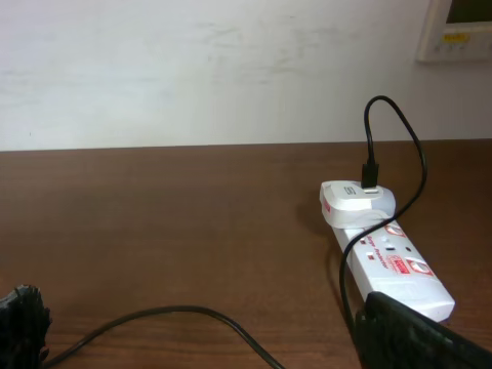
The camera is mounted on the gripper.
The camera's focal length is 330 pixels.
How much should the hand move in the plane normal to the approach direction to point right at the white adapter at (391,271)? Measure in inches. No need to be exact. 7 to the right, 5 down
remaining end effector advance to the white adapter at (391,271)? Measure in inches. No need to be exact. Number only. 7
